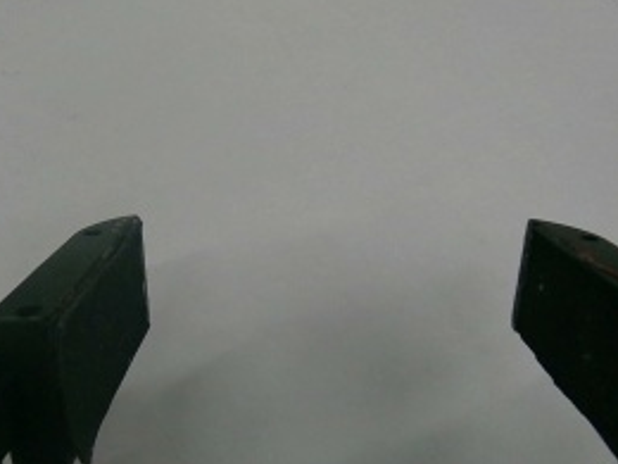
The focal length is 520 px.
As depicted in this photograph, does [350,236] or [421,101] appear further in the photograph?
[421,101]

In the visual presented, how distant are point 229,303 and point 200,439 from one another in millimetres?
33

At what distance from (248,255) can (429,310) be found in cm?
4.8

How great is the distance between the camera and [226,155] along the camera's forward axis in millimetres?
158

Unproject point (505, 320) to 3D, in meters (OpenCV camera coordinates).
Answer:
(0.049, 0.022, 0.134)

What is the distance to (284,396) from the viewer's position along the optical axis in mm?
115

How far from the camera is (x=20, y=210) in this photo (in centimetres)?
13.7

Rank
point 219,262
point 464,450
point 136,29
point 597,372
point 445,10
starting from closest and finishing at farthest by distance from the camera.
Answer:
point 597,372 → point 464,450 → point 219,262 → point 136,29 → point 445,10

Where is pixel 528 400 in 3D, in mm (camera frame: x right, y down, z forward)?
(50, 39, 122)

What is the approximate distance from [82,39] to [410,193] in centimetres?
13.2

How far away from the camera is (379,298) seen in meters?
0.133

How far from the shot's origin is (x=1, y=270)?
0.411 ft

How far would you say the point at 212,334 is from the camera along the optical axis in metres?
0.122

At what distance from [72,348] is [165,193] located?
8.5 cm

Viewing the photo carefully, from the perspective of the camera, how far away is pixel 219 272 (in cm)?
13.2

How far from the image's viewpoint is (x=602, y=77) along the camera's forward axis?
0.206 m

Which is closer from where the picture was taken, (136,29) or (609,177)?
(609,177)

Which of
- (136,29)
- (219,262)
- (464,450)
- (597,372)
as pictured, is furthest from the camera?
(136,29)

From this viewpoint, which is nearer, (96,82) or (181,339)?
(181,339)

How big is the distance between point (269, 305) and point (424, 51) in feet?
0.422

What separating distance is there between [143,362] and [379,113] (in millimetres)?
112

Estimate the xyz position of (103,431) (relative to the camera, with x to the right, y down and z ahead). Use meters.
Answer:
(-0.043, 0.042, 0.106)

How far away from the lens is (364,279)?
0.447ft
